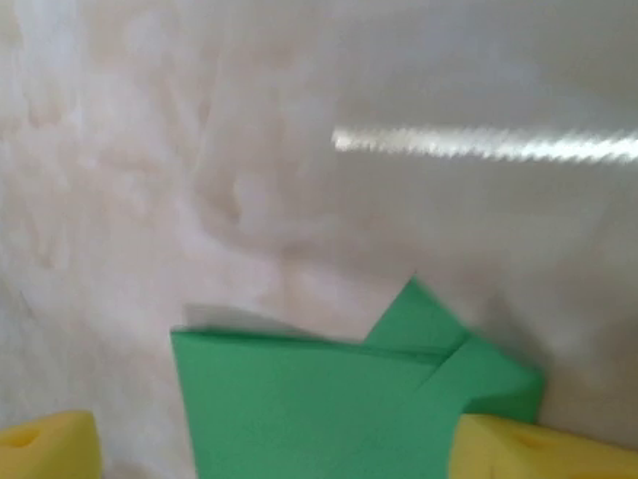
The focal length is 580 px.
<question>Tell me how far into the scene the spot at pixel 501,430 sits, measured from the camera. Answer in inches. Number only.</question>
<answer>3.3</answer>
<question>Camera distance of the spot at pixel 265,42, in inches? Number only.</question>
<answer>4.0</answer>
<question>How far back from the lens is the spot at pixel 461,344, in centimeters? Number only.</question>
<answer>9.2</answer>
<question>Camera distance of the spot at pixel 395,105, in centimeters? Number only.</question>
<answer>8.9</answer>
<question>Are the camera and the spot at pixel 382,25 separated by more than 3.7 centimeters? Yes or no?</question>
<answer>yes</answer>
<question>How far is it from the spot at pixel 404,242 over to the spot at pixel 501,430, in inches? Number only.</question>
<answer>1.2</answer>
